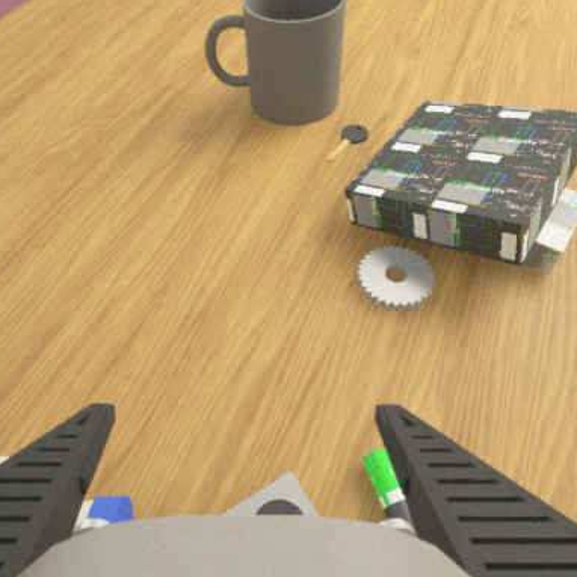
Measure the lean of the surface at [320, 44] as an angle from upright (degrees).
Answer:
0 deg
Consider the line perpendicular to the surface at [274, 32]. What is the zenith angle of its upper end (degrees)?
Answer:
90 deg
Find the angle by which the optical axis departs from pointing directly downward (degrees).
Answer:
36 deg
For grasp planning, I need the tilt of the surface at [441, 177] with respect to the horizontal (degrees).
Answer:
15 deg
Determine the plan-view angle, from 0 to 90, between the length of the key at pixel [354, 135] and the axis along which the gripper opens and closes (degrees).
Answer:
43 deg
